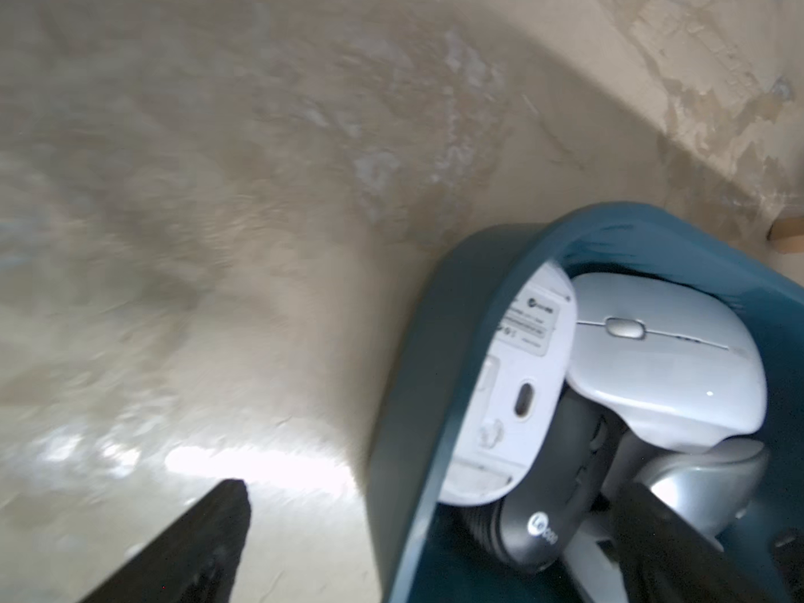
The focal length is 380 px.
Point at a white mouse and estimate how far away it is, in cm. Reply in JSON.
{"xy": [665, 352], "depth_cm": 14.9}
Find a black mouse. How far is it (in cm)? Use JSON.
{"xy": [523, 528], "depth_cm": 15.0}
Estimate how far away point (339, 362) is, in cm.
14.4
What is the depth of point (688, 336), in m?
0.152
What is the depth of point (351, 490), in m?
0.156
